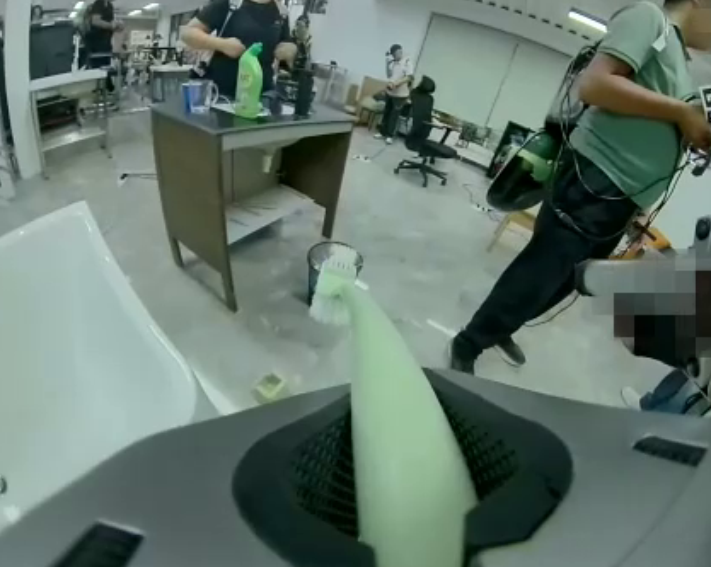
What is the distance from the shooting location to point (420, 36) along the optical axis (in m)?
3.280

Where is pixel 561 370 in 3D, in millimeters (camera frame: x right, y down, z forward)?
(1090, 518, 1124)

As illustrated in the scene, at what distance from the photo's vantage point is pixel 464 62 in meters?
3.265

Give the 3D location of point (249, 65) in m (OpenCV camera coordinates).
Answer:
(-0.340, -0.623, 0.588)

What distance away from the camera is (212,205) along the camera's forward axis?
764 mm

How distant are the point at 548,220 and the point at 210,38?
1.473m

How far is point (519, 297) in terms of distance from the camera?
76.3 cm

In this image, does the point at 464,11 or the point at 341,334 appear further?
the point at 464,11

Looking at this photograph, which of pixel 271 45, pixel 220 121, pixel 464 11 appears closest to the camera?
pixel 220 121

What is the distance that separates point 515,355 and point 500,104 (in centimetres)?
454.0

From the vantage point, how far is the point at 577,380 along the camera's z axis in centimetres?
107.7

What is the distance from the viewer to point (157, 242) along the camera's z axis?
1247mm

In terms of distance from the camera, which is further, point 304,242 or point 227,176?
point 304,242

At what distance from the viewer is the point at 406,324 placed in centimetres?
122.8

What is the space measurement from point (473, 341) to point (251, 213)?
118.4 centimetres

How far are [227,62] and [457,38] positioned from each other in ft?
15.157

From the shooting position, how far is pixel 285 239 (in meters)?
1.508

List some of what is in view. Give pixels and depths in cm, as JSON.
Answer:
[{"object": "green bottle", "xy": [248, 84], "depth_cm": 62.6}, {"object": "small block", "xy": [270, 389], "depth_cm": 81.2}]
